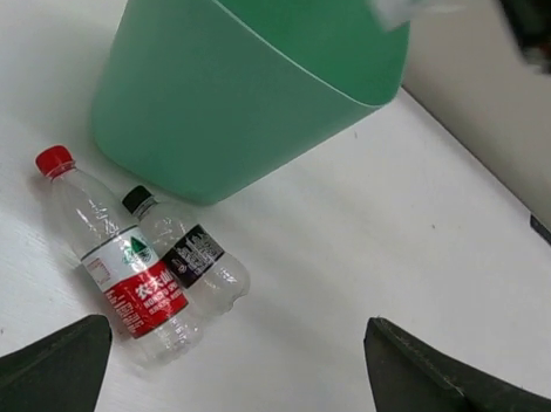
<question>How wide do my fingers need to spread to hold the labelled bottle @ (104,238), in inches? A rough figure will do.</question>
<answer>2</answer>
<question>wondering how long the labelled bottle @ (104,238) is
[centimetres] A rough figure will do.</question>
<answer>23</answer>
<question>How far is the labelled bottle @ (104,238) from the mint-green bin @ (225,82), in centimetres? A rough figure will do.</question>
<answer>18</answer>
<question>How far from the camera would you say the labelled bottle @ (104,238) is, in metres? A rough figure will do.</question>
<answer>0.41</answer>
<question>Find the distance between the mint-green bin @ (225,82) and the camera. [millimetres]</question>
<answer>324</answer>
